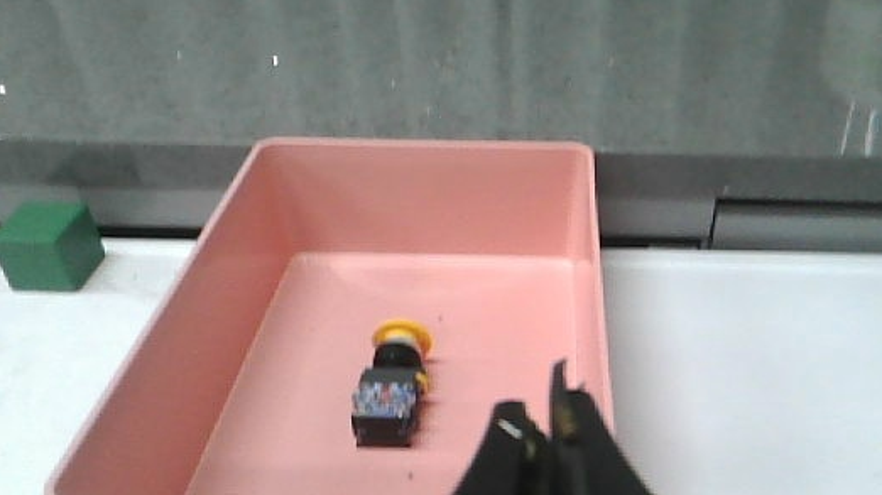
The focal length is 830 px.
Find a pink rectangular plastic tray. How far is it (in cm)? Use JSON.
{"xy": [218, 482], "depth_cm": 46.8}
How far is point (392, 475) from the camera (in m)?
0.474
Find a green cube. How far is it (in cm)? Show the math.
Position in the image: (49, 249)
Endpoints: (49, 203), (49, 289)
Apparent size = 289 − 203 = 86 px
True size ≈ 6.2 cm
Distance = focal length × true size ÷ apparent size = 830 × 6.2 ÷ 86 = 59.8 cm
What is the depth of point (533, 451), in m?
0.096
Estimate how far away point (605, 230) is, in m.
0.661
